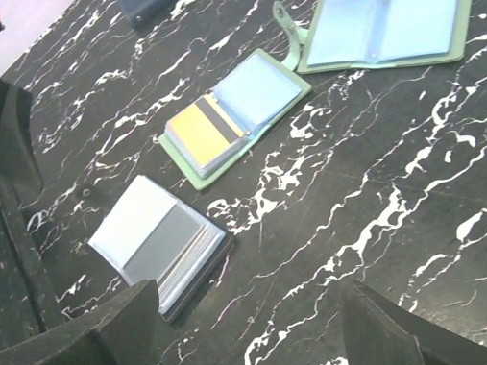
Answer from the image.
<question>Which way is the pale blue bifold from the fingertips, left or right, and how far in m? Just the number. Count right as positive.</question>
<answer>0.135</answer>
<question>From the wrist camera, does the card holder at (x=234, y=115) show up left or right of the gripper?</question>
<answer>left</answer>
<question>What's the distance from the claw tips to the credit cards in m? Just the number.</question>
<answer>0.330</answer>
